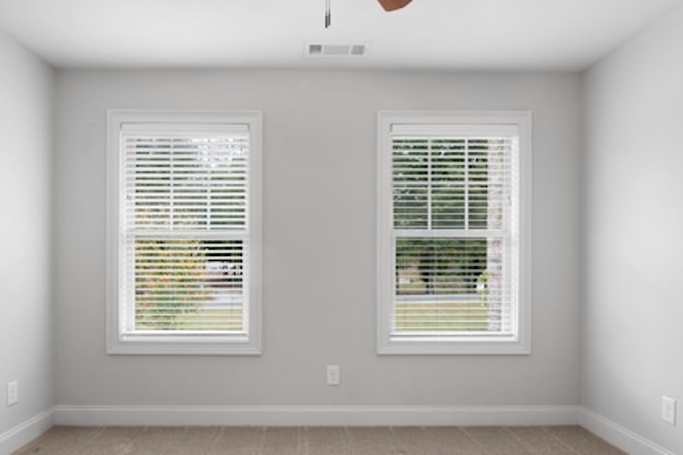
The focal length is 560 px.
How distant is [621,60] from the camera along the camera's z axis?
365 centimetres

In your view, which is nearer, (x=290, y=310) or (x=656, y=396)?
(x=656, y=396)

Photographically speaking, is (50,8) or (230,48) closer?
(50,8)

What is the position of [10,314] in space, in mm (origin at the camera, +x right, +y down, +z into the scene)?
(-2023, 535, 3334)

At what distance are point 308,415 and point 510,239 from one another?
194 cm

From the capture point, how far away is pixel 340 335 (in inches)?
155

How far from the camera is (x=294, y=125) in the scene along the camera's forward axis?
4032 millimetres

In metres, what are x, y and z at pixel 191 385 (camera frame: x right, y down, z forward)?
(-1.07, 1.12, 3.87)

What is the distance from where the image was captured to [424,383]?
3936 mm

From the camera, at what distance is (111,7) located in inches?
121

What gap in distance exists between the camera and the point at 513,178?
4130 millimetres

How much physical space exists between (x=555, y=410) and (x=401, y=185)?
1.97m

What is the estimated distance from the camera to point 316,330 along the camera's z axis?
12.9 ft

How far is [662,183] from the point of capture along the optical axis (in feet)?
10.5

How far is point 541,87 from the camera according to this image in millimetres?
4131

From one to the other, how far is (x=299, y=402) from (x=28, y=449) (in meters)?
1.75

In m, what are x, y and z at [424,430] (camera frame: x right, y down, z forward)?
(0.57, 1.41, 3.80)

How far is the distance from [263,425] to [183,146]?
2076mm

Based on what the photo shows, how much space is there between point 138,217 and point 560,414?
335cm

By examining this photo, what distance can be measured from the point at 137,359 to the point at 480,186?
2761mm

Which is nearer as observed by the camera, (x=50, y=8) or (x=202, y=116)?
(x=50, y=8)
